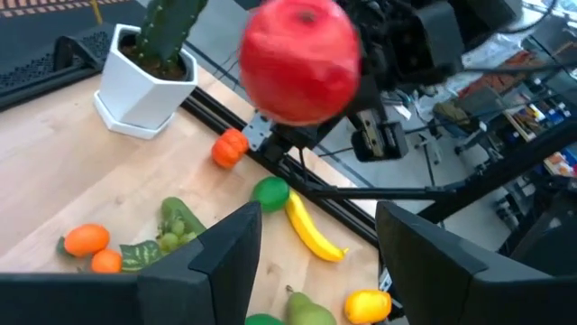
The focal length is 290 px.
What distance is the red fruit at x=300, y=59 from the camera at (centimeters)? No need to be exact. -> 16 cm
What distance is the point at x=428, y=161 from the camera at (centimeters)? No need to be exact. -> 399 cm
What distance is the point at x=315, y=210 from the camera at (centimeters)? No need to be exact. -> 68 cm
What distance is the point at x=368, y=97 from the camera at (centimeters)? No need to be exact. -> 25 cm
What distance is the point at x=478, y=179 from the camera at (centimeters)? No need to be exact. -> 57 cm
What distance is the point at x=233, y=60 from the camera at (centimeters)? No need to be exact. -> 266 cm
